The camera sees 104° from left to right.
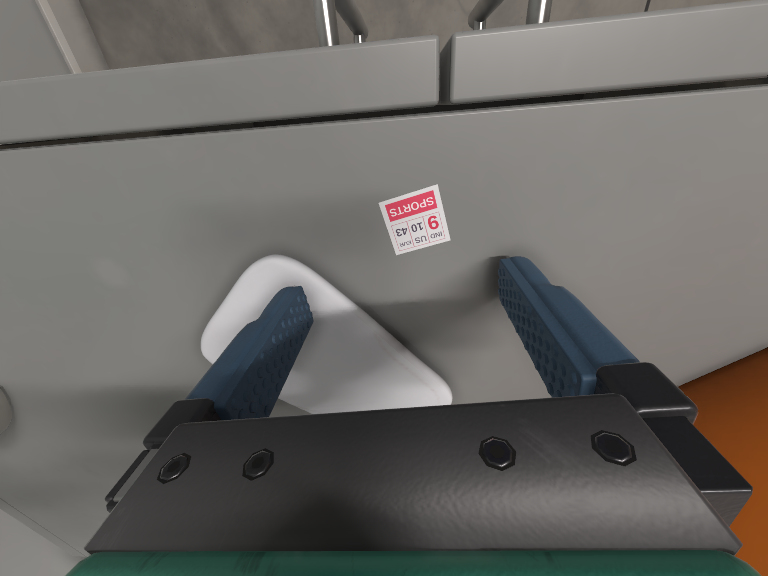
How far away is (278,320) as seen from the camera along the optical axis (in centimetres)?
10.0

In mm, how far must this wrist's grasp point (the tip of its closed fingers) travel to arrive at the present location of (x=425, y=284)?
14

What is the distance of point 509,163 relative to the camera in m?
0.101

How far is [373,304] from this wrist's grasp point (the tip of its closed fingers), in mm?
19

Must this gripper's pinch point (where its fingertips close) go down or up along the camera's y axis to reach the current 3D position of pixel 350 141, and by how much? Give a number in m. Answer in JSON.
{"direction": "up", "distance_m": 0.051}

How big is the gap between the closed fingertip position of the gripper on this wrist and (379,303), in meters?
0.017

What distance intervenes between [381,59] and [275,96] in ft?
0.117

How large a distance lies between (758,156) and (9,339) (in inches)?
13.12

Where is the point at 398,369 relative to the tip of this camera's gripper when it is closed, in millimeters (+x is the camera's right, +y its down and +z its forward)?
(1, 38, 25)

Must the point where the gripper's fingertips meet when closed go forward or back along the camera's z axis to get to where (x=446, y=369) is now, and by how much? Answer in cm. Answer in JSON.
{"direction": "forward", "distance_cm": 3.2}

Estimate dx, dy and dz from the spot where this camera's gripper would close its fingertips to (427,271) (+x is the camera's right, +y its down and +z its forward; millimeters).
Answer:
(12, -8, 4)

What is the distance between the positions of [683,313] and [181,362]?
9.46 inches

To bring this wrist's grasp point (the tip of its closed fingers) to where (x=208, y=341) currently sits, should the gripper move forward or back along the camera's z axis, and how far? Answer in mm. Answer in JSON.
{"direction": "forward", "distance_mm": 23}

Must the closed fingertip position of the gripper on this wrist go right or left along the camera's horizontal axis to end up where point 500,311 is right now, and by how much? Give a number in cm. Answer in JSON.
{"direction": "right", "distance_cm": 4.5}

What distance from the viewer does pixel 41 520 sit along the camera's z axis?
0.288 metres

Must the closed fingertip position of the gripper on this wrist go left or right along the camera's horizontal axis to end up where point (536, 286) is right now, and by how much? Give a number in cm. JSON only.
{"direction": "right", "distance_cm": 3.9}

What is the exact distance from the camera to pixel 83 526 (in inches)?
11.39

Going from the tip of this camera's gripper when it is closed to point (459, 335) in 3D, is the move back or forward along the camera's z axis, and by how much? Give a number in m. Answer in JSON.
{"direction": "forward", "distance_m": 0.020}

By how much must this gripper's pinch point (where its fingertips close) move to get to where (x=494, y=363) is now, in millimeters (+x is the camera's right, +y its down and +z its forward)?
(48, 36, 28)

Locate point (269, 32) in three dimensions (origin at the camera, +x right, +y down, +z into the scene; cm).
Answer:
(-27.3, -60.9, 71.7)
